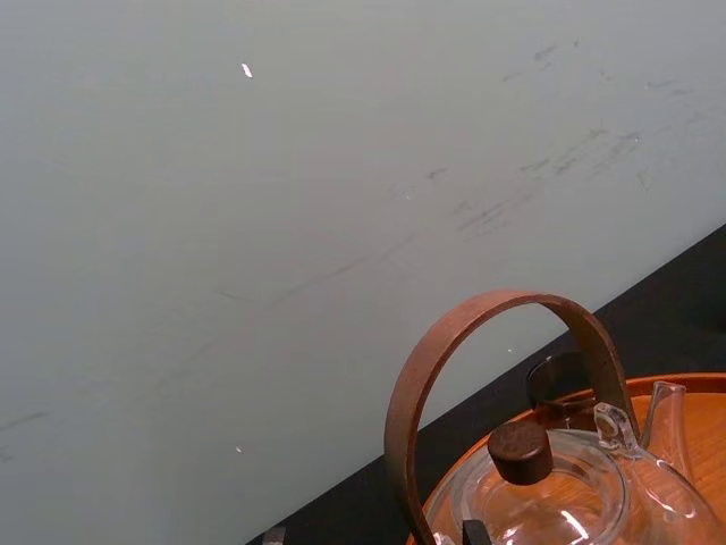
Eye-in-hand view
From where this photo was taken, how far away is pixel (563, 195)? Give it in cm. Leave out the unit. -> 44.4
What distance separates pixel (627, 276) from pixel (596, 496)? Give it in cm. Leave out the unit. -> 37.9
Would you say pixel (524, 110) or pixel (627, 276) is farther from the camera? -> pixel (627, 276)
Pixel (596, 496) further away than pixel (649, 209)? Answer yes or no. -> no
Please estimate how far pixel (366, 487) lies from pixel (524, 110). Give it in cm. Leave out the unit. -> 36.6
